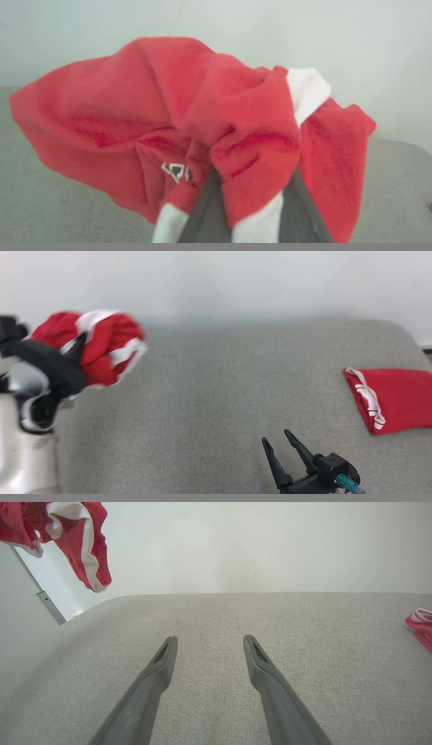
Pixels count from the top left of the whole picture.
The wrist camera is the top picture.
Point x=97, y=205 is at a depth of 28.5cm.
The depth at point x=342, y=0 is 45.5cm.
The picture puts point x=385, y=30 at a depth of 50.5cm.
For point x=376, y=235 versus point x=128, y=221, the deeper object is point x=376, y=235.
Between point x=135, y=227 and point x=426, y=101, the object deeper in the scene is point x=426, y=101.
